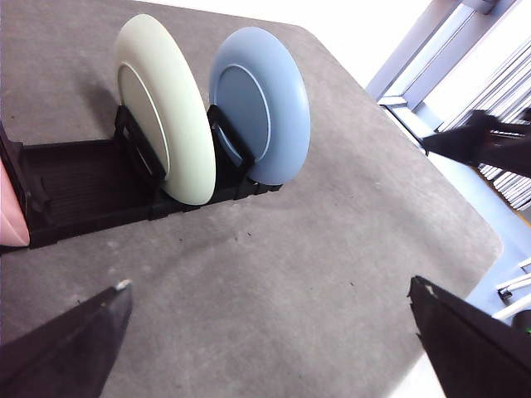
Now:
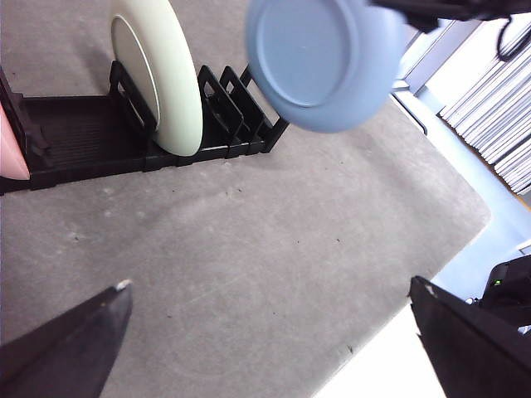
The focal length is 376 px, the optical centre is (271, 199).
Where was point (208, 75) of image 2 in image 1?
[219, 115]
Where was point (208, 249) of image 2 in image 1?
[218, 305]
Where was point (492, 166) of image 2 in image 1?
[491, 182]
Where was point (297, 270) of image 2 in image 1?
[311, 322]
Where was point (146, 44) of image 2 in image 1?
[156, 97]
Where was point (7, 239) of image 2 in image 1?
[5, 307]
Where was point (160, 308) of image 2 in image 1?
[168, 377]
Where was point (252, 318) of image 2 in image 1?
[266, 382]
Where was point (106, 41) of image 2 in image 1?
[110, 77]
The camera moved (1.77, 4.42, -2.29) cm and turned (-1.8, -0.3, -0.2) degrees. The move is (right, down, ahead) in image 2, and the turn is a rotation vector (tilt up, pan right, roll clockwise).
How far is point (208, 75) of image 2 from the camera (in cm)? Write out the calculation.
Same point in image 1: (219, 115)
Lens distortion: small
Without the rotation = (219, 115) rotated by (1.8, 0.3, 0.2) degrees = (221, 102)
Shift in y = 102 - 75 = 27 px
Pixels from centre = 102 - 199 = -97 px
Depth = (focal length * move down - pixels from centre * move ahead) / shift = (376 * 4.42 - (-97) * (-2.29)) / 27 = (1661.92 - 222.13) / 27 = 1439.79 / 27 = 53.3 cm
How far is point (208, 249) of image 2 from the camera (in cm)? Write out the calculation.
Same point in image 1: (218, 305)
Lens distortion: small
Without the rotation = (218, 305) rotated by (1.8, 0.3, 0.2) degrees = (220, 292)
Shift in y = 292 - 249 = 43 px
Pixels from centre = 292 - 199 = 93 px
Depth = (focal length * move down - pixels from centre * move ahead) / shift = (376 * 4.42 - 93 * (-2.29)) / 43 = (1661.92 - (-212.97)) / 43 = 1874.89 / 43 = 43.6 cm
